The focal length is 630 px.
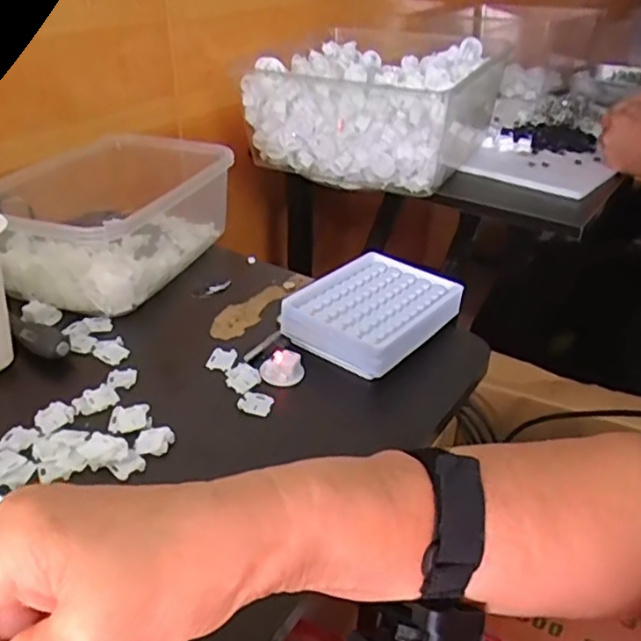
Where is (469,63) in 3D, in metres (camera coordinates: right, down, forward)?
(0.196, -0.338, 0.825)

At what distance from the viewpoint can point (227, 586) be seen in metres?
0.213

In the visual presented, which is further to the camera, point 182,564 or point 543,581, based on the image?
point 543,581

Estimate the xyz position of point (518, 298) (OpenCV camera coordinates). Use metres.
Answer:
(0.321, -0.035, 1.018)

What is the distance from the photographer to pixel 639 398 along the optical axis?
29.07 inches

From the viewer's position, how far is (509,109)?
43.02 inches

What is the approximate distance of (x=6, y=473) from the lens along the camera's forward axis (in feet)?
1.270

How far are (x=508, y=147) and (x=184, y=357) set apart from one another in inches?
24.67

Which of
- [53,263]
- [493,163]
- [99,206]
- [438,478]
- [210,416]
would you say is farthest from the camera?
[493,163]

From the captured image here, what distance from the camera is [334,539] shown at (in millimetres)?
237

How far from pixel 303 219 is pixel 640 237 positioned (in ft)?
1.637

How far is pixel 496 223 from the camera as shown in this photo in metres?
0.852

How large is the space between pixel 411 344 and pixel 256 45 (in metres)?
0.599

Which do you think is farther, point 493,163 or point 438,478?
point 493,163

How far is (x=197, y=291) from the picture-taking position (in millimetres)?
577

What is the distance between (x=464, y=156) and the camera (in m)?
0.885

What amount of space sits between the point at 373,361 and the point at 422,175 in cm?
37.0

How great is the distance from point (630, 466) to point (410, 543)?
12.0 cm

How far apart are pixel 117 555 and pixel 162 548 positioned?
14 mm

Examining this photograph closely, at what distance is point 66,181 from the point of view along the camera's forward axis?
726 mm

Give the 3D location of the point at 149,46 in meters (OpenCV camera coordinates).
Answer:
(-0.206, -0.330, 0.757)

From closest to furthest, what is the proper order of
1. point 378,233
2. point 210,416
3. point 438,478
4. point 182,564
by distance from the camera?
point 182,564 < point 438,478 < point 210,416 < point 378,233

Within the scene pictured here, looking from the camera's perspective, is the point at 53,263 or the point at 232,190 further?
the point at 232,190
